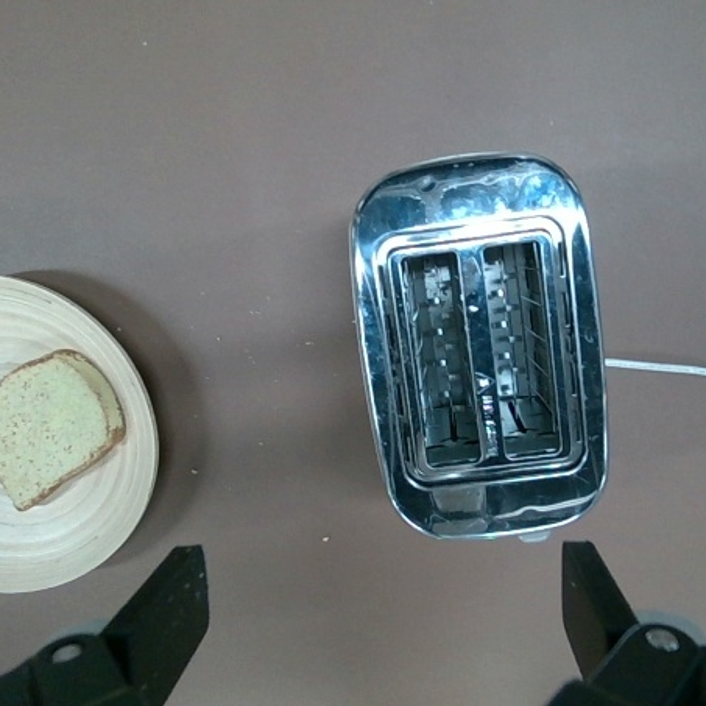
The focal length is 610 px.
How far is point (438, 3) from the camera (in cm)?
52.6
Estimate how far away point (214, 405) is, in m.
0.580
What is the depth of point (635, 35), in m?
0.525
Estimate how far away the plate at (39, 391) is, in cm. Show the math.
Real size ≈ 29.6 cm
Opposite edges: (39, 285), (39, 588)
Size in the image = 588 - 285 = 303 px
Depth = focal length · real size / size in the image = 610 · 29.6 / 303 = 59.6 cm
